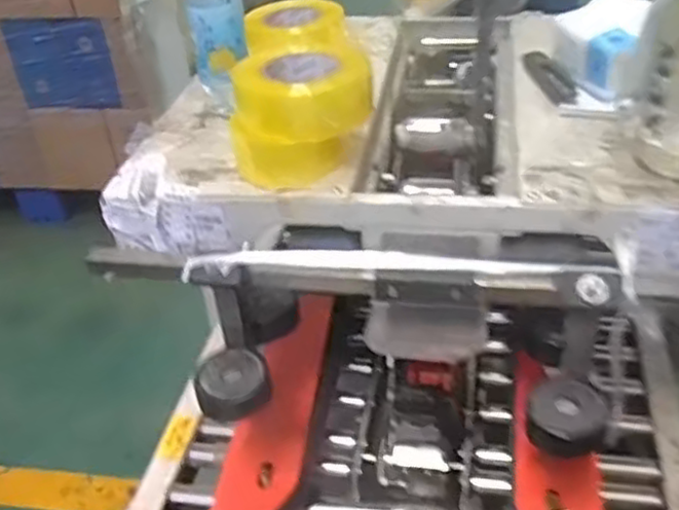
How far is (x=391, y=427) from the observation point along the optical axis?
102.0 cm

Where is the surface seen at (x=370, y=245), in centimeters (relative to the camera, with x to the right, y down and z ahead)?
(3.1, -1.0, 74.8)

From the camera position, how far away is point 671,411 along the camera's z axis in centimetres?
98.7

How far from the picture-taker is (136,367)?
1.72 meters

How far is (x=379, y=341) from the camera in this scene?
2.461 ft

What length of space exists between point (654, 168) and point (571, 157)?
8.0cm

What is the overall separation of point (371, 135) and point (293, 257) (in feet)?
0.72

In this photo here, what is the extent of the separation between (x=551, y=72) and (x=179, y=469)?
2.263ft

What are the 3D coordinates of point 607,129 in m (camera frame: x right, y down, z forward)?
(0.284, -0.133, 0.793)

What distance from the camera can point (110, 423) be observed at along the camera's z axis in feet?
5.56

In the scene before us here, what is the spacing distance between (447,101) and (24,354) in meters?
1.37

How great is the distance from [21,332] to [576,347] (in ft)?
5.12

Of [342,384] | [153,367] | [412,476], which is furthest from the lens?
[153,367]

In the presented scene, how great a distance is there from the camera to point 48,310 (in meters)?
1.89

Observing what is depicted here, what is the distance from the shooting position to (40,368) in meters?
1.80

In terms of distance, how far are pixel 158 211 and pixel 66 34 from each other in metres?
1.54

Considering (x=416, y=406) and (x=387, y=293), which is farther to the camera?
(x=416, y=406)

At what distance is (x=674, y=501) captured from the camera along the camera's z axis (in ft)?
2.96

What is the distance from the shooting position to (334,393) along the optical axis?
104.6 centimetres

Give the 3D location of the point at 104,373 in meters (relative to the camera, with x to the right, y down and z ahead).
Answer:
(-0.543, 0.274, 1.740)

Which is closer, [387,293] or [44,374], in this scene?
[387,293]

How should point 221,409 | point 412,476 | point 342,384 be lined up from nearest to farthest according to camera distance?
point 221,409 < point 412,476 < point 342,384

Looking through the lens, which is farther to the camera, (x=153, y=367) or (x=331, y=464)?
(x=153, y=367)
